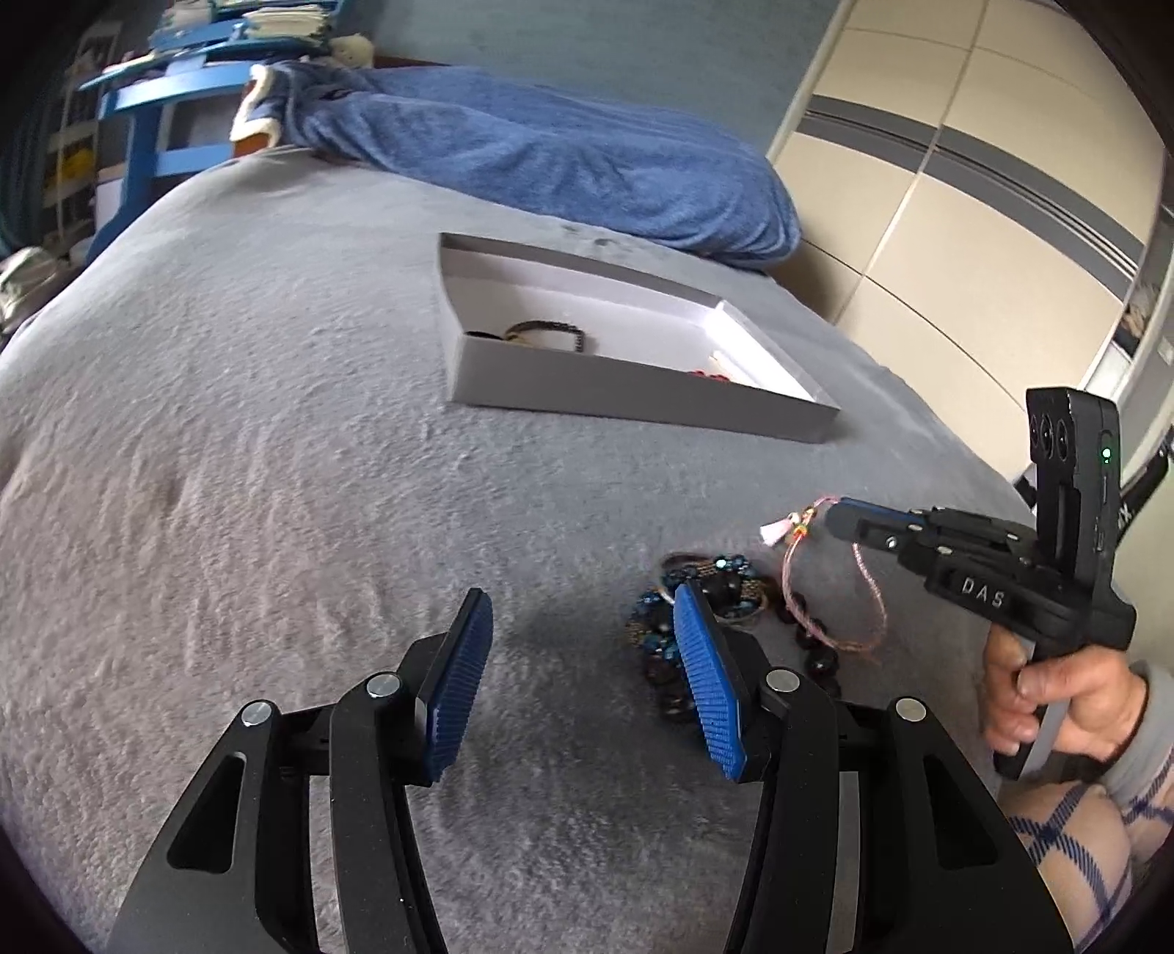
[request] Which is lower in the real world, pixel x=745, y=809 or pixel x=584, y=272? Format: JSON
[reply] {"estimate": "pixel x=745, y=809"}
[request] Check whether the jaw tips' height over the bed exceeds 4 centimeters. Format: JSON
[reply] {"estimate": false}
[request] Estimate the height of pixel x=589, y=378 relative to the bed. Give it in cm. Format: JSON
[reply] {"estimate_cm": 2}
